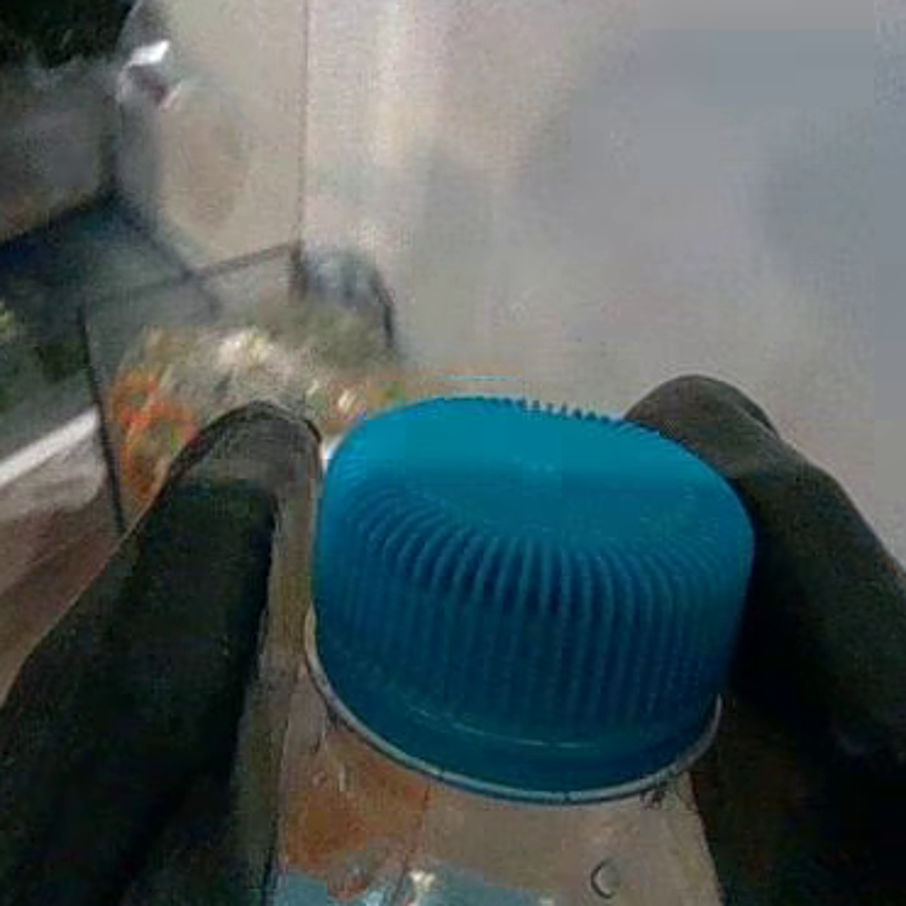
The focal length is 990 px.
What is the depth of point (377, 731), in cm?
6.9
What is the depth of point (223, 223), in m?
0.480
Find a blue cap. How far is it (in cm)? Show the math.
Pixel: (533, 570)
Edges: (315, 563), (733, 637)
Apparent span = sqrt((733 - 315)^2 + (637 - 563)^2) = 424 px
Real span ≈ 2.9 cm
Distance from the camera = focal length * real span / apparent span = 990 * 2.9 / 424 = 6.8 cm
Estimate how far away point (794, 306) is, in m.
0.217
